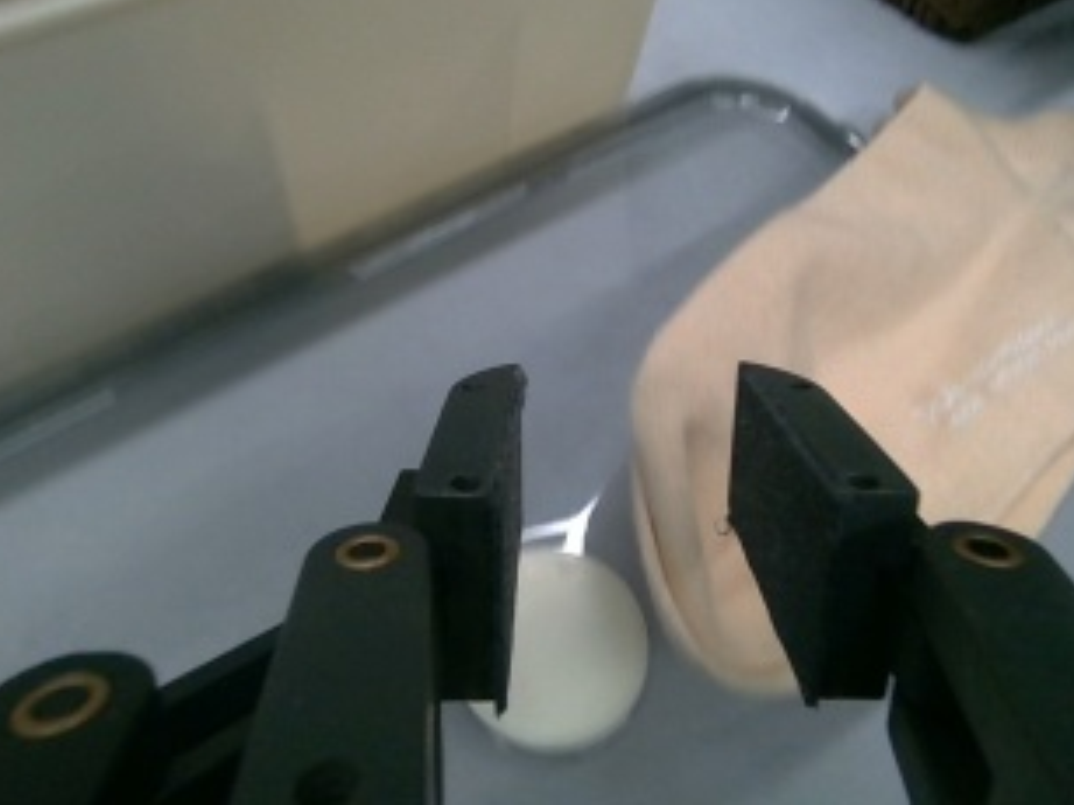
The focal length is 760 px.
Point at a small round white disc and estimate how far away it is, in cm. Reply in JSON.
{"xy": [578, 680], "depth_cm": 13.2}
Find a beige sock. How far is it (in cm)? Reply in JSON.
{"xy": [1005, 316], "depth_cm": 14.2}
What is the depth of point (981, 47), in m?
0.246
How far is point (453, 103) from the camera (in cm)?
16.7
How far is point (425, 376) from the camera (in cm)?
16.6
